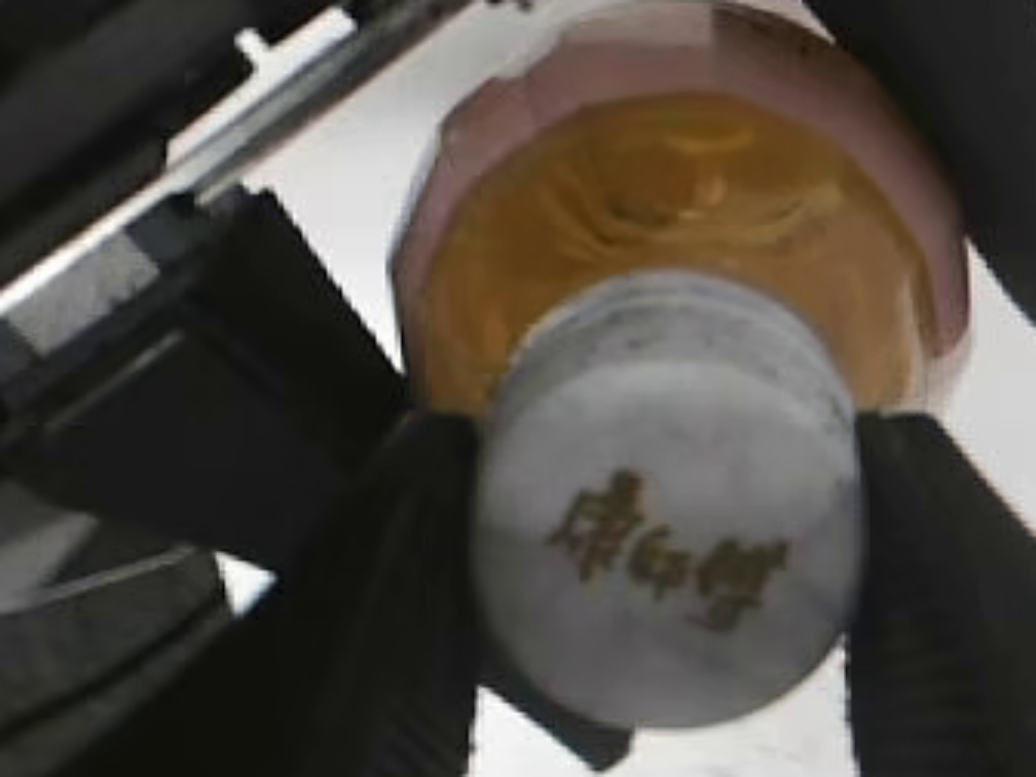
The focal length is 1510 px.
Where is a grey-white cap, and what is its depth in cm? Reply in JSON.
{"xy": [667, 507], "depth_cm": 10.8}
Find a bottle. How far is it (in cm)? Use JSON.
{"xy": [682, 245], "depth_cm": 14.0}
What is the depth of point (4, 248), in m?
0.14
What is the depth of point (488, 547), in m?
0.11
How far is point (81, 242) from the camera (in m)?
0.15
